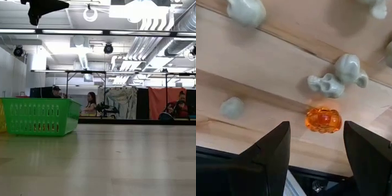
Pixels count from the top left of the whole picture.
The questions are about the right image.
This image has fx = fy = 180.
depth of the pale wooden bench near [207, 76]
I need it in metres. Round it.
I'd estimate 0.10 metres.

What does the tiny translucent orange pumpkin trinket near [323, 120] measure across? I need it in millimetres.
23 millimetres wide.

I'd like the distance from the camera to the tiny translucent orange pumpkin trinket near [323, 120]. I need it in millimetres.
It's roughly 108 millimetres from the lens.

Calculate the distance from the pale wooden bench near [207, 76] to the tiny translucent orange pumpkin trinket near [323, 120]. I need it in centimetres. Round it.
About 7 centimetres apart.

